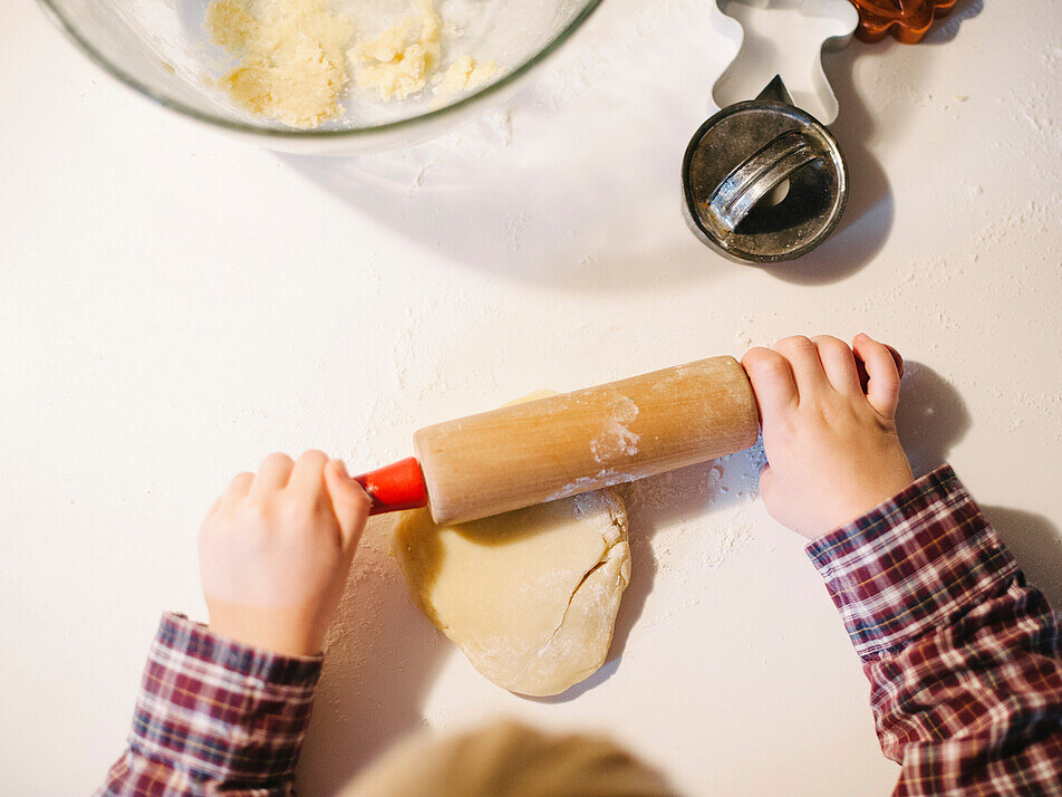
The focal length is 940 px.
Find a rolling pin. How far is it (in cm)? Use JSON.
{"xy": [572, 442], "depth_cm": 36.7}
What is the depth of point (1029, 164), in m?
0.46
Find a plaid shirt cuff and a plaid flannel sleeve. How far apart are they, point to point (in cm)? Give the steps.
Plaid shirt cuff: at (911, 564), depth ≈ 38.8 cm
Plaid flannel sleeve: at (962, 652), depth ≈ 37.9 cm
Offset in the image plane ≈ 3.8 cm
Depth offset = 38.8 − 37.9 = 0.9 cm
Straight-line distance = √(offset in the image plane² + depth offset²) = √(3.8² + 0.9²) = 3.9 cm
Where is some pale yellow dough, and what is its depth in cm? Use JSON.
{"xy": [523, 588], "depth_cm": 39.3}
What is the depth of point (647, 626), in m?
0.42
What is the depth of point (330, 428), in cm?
42.0
